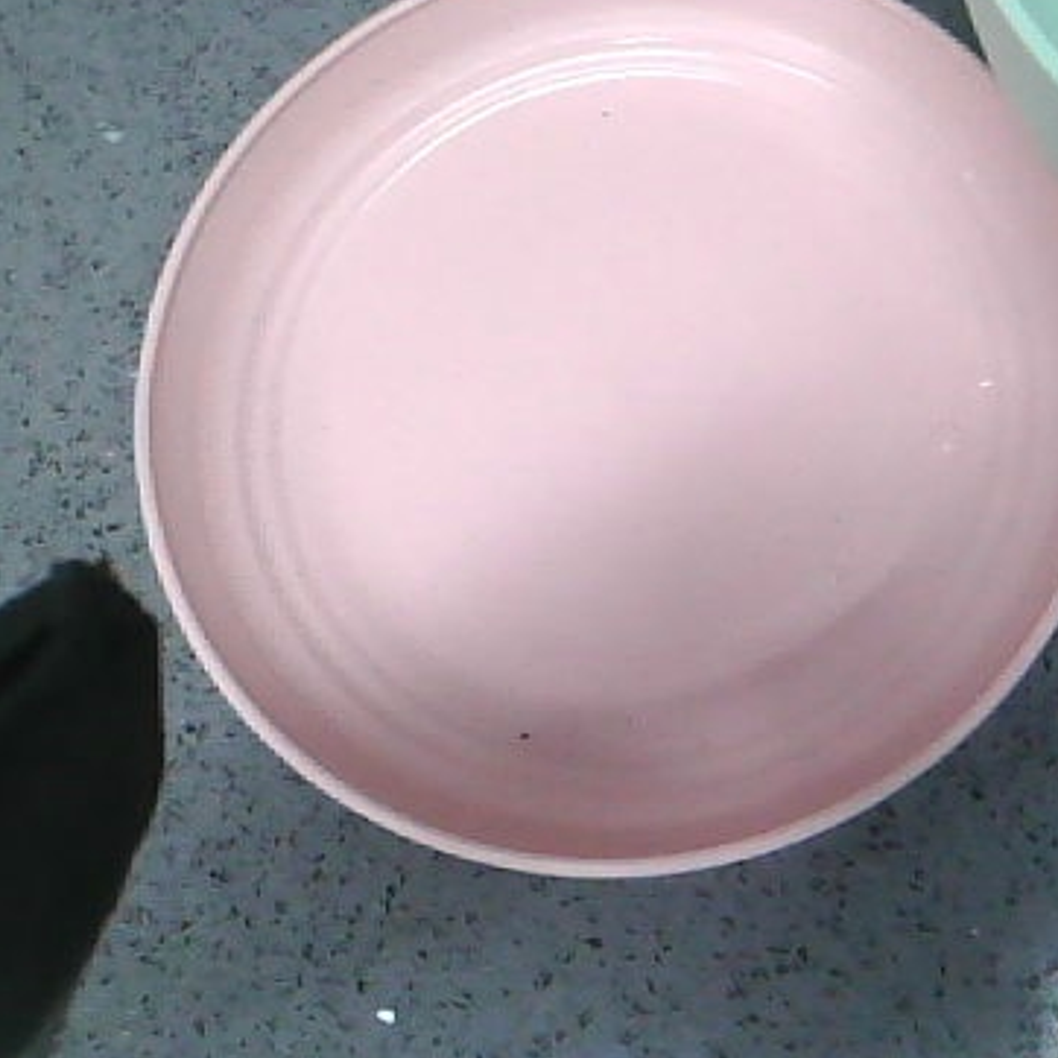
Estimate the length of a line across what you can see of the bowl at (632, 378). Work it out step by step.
Real size ≈ 19.7 cm
Edges: (358, 26), (889, 793)
Size in the image = √((889 − 358)² + (793 − 26)²) = 933 px
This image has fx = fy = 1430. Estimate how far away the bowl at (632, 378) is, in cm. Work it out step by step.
Depth = focal length × real size / size in the image = 1430 × 19.7 / 933 = 30.2 cm
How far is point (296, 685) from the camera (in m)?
0.28
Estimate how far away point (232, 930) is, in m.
0.28
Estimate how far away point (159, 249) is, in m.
0.34
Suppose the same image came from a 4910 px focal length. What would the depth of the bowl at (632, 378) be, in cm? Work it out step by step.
Depth = focal length × real size / size in the image = 4910 × 19.7 / 933 = 103.7 cm
